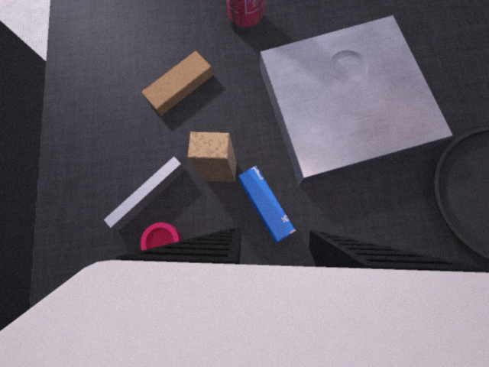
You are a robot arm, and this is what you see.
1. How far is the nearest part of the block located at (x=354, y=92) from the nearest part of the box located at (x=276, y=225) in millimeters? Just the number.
33
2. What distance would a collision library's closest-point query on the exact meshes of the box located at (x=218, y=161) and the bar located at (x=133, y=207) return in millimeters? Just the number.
23
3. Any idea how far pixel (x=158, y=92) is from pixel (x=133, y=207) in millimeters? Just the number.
133
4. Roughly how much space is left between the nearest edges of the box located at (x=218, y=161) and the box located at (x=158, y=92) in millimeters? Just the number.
80
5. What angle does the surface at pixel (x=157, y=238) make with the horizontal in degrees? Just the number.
0
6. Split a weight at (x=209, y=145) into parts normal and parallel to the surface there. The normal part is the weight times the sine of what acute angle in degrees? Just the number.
90
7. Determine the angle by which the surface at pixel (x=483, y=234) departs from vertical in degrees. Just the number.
90
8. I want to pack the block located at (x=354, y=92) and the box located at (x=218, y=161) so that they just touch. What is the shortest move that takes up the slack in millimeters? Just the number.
59
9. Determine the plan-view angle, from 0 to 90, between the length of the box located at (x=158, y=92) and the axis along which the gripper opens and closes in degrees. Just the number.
43
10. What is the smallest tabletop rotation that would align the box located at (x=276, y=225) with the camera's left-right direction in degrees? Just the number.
60
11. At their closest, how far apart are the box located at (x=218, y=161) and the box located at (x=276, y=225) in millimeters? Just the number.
5
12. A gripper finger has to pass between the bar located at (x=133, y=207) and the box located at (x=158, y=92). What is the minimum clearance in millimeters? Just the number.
63
